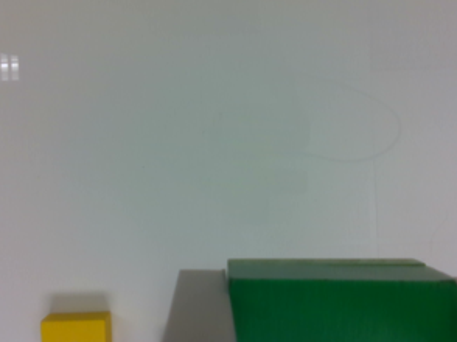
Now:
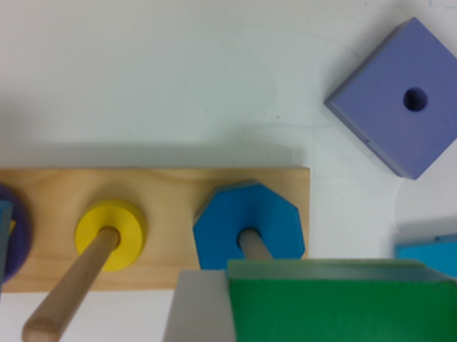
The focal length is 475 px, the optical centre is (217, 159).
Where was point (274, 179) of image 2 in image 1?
out of view
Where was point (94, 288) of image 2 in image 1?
out of view
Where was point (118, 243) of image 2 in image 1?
out of view
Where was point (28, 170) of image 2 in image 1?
out of view
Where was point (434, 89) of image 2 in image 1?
out of view
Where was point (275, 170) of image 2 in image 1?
out of view
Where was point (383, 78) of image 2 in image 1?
out of view
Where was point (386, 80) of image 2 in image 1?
out of view
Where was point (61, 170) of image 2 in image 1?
out of view
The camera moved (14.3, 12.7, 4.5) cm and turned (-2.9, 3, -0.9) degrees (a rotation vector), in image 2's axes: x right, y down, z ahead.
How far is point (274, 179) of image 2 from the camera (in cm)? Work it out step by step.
Match in image 1: out of view, so can't triangulate
Depth by eye ≈ 34.1 cm
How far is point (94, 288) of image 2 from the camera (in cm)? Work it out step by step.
Match in image 1: out of view, so can't triangulate
Depth by eye ≈ 34.0 cm
